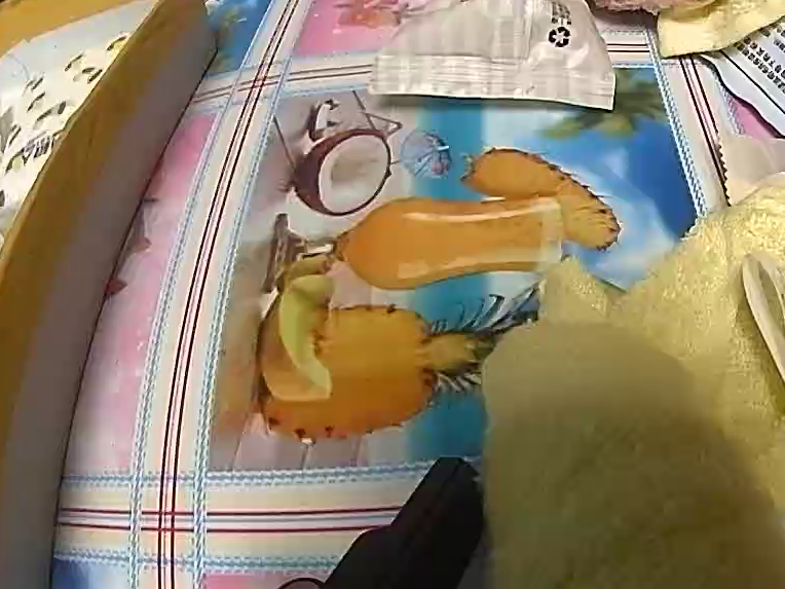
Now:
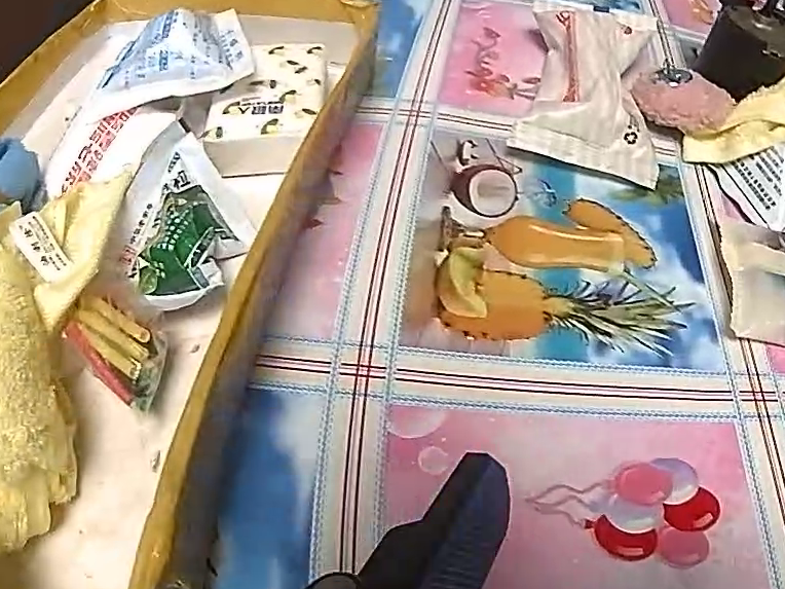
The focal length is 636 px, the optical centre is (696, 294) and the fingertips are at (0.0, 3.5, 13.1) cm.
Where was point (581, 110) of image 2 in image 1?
[469, 12]
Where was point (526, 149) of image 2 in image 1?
[402, 92]
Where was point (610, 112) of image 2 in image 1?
[518, 5]
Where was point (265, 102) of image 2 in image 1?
[50, 135]
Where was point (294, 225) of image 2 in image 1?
[81, 298]
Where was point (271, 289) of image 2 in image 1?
[65, 403]
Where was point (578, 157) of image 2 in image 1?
[482, 85]
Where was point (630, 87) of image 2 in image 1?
out of view
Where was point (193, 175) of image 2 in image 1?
out of view
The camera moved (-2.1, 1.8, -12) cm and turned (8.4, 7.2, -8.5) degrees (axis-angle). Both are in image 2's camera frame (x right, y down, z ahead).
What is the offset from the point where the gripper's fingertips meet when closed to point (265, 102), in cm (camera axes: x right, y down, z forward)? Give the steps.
Match in image 1: (50, 135)
Lens distortion: too large to triangulate
Estimated depth ≈ 21.5 cm
Right of the camera ≈ -18.3 cm
Down from the camera ≈ -8.1 cm
Offset = (right, down, depth) − fingertips = (-18.3, -8.1, 21.5) − (0.0, 3.5, 13.1) = (-18.3, -11.6, 8.4) cm
Between the fingers? no
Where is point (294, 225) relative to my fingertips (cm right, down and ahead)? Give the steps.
Match in image 1: (81, 298)
Lens distortion: too large to triangulate
Estimated depth ≈ 19.6 cm
Right of the camera ≈ -14.6 cm
Down from the camera ≈ -2.5 cm
Offset = (right, down, depth) − fingertips = (-14.6, -2.5, 19.6) − (0.0, 3.5, 13.1) = (-14.6, -6.0, 6.5) cm
Between the fingers? no
